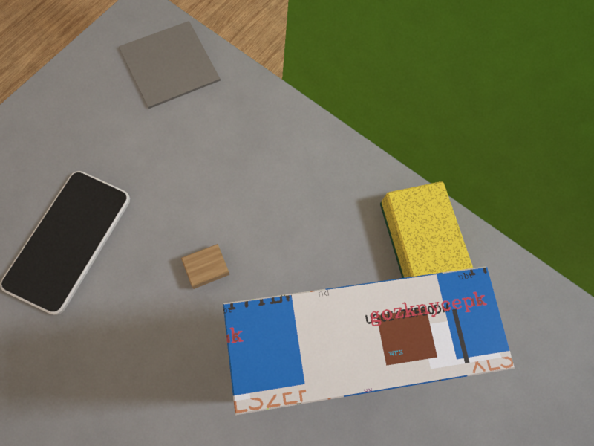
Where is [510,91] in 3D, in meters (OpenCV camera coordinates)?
(0.367, -0.227, 0.861)

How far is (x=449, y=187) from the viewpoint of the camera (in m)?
1.22

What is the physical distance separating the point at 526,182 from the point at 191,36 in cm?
74.5

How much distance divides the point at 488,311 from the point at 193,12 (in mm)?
1510

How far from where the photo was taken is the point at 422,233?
510 mm

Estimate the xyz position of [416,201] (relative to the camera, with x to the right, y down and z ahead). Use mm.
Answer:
(125, -23, 521)

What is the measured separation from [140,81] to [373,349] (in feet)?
1.42

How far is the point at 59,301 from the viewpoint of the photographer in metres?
0.49

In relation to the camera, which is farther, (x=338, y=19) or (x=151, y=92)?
(x=338, y=19)

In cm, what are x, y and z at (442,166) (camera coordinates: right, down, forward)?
(33.8, -13.2, 116.6)

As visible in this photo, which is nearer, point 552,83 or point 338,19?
point 552,83

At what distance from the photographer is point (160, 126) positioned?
56.0 centimetres

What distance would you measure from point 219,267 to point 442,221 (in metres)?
0.23

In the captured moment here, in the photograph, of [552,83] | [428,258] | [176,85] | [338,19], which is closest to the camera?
[428,258]

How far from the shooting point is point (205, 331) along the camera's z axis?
1.627 feet

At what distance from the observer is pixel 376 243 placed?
1.763 feet

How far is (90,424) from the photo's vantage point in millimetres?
463

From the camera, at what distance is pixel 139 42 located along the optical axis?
58.7 centimetres

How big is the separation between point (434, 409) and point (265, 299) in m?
0.29

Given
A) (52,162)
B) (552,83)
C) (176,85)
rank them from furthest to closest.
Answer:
(552,83), (176,85), (52,162)

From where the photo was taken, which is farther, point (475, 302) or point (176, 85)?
point (176, 85)

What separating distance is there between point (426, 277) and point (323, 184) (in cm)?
27.3

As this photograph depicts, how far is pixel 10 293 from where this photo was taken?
48.6 cm
